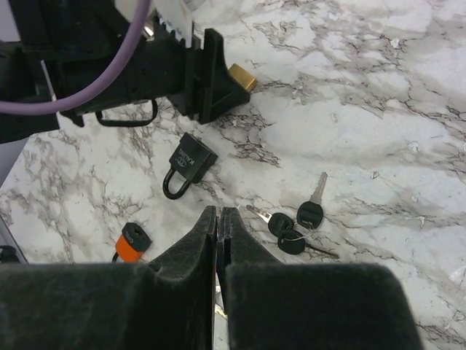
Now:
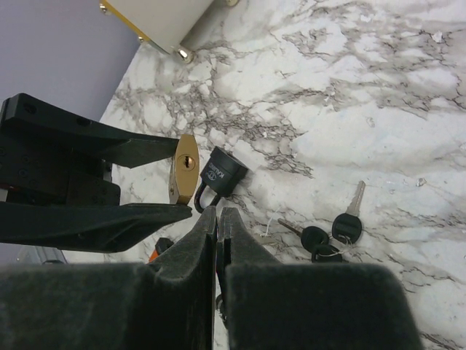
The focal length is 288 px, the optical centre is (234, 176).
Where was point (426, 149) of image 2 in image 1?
[380, 146]
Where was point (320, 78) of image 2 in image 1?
[289, 71]
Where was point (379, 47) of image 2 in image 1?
[344, 46]
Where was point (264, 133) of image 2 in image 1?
[234, 122]
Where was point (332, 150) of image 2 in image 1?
[298, 142]
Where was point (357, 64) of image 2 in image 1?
[324, 61]
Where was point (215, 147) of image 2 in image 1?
[185, 133]
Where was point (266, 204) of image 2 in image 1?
[235, 191]
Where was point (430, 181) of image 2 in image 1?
[382, 175]
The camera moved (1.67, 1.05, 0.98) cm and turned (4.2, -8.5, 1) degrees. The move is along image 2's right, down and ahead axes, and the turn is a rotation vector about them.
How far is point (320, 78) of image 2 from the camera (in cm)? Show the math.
In image 1: (289, 71)
Lens distortion: small
Without the rotation = (289, 71) rotated by (-4.2, 8.5, -1) degrees = (331, 89)
Disparity in x = 331 - 320 = 11 px
Pixels from centre = 331 - 234 = 97 px
Depth = (focal length * move right - pixels from centre * move ahead) / disparity = (288 * 1.67 - 97 * 0.98) / 11 = (480.96 - 95.06) / 11 = 385.9 / 11 = 35.1 cm
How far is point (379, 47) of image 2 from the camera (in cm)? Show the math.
In image 1: (344, 46)
Lens distortion: small
Without the rotation = (344, 46) rotated by (-4.2, 8.5, -1) degrees = (390, 60)
Disparity in y = 60 - 47 = 13 px
Pixels from centre = 60 - 176 = -116 px
Depth = (focal length * move down - pixels from centre * move ahead) / disparity = (288 * 1.05 - (-116) * 0.98) / 13 = (302.4 - (-113.68)) / 13 = 416.08 / 13 = 32.0 cm
